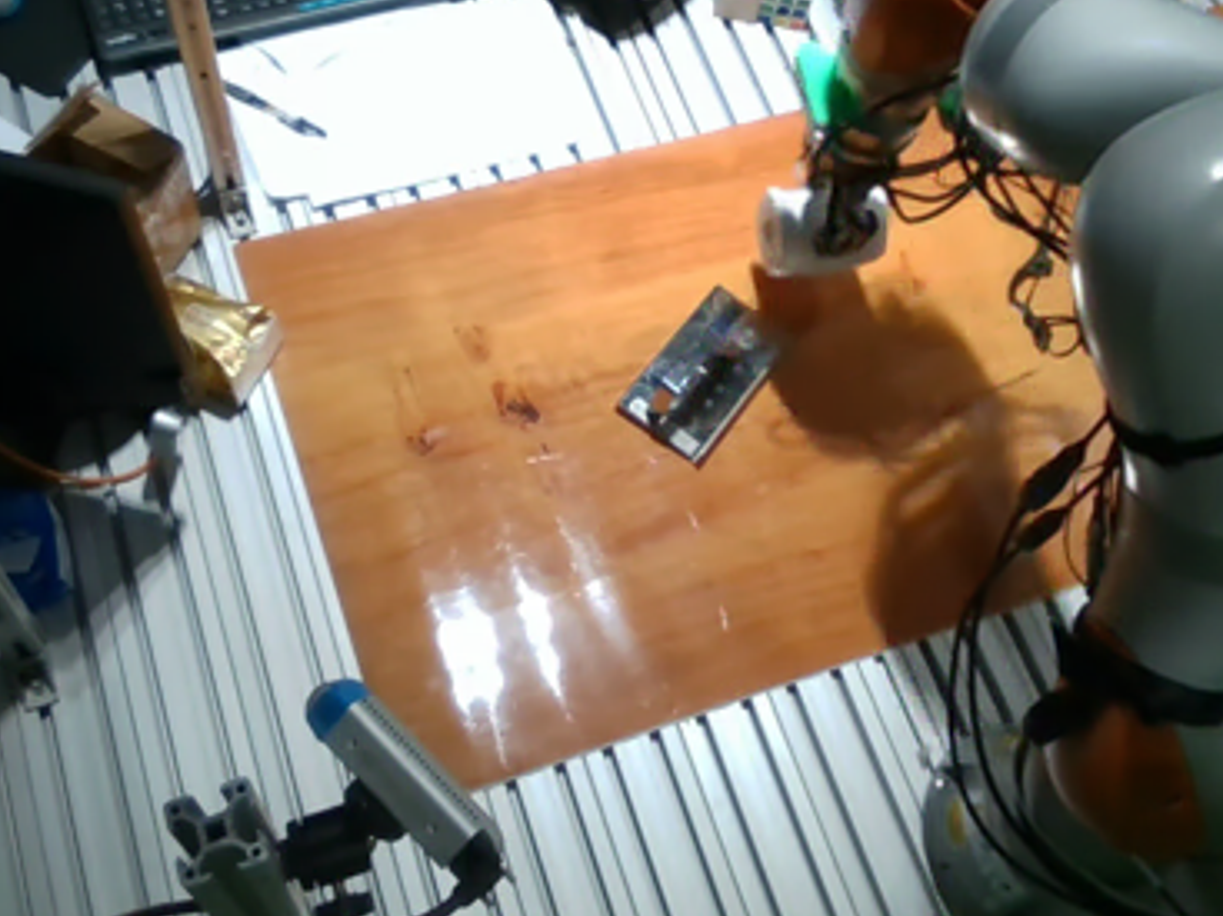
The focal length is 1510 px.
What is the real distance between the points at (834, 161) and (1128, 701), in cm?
56.9
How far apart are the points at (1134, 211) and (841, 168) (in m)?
0.557
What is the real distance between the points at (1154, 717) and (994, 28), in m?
0.445
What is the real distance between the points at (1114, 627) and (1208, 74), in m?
0.341
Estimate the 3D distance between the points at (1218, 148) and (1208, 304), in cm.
8.1
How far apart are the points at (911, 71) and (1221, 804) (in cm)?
57.0
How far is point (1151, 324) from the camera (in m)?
0.797
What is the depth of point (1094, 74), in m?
0.912
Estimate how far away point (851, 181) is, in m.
1.339
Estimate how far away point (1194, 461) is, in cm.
85.5
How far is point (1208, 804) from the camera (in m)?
0.948
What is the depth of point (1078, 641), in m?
0.980
